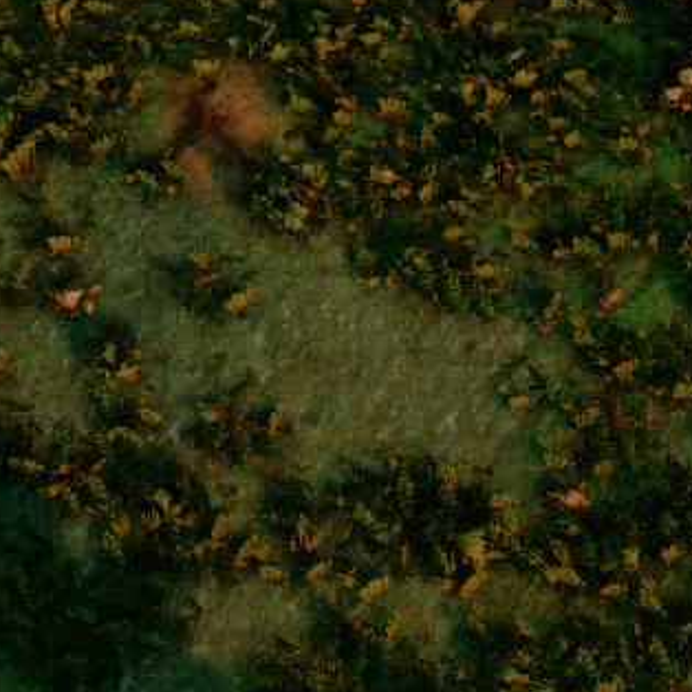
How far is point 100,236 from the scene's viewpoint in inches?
259

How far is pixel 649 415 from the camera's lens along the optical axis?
7.36m

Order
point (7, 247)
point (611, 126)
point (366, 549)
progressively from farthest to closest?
point (611, 126) → point (366, 549) → point (7, 247)

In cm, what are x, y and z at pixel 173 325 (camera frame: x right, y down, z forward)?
(-164, -24, 664)

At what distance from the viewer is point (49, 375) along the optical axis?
654cm

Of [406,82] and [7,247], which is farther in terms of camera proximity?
[406,82]

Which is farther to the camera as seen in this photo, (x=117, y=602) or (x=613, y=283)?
(x=613, y=283)

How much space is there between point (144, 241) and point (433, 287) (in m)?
2.80

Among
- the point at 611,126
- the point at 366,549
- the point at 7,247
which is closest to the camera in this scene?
the point at 7,247

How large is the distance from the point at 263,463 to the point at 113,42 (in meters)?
4.45

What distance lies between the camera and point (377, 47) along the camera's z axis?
747cm

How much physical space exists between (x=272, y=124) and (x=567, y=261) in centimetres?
334

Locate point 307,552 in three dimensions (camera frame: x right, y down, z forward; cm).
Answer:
(-38, 182, 697)

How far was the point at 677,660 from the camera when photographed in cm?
734

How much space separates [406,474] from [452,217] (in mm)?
2571

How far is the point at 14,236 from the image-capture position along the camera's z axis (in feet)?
21.1

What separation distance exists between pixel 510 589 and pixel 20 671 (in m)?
4.43

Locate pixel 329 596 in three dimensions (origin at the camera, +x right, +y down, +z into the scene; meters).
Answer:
(-0.17, 2.21, 7.03)

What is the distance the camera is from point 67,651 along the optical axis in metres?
6.63

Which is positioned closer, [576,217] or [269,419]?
[269,419]

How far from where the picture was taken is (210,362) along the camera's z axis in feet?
21.9

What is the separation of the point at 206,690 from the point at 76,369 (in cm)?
305

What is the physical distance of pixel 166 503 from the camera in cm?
636
